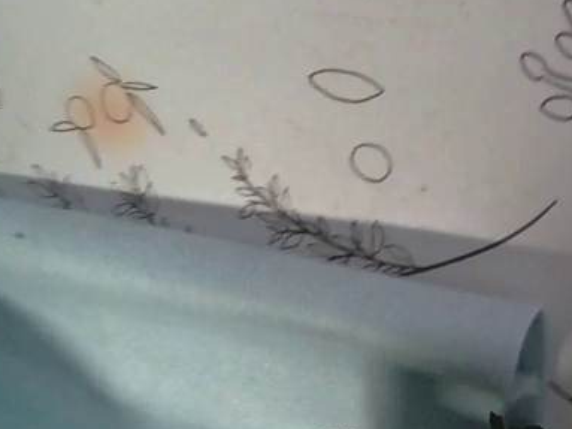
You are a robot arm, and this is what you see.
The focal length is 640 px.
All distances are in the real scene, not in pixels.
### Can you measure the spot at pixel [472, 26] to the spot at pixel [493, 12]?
0.3 centimetres.

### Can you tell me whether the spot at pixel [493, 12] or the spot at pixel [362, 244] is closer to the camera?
The spot at pixel [493, 12].

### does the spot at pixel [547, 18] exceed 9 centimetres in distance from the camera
No.

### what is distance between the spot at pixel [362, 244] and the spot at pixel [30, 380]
8.3 centimetres.

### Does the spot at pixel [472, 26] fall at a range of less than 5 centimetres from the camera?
No.

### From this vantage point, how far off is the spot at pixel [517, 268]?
8.3 centimetres.

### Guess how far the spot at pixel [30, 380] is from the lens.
14.3 centimetres.

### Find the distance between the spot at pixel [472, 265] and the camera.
8.7 centimetres.

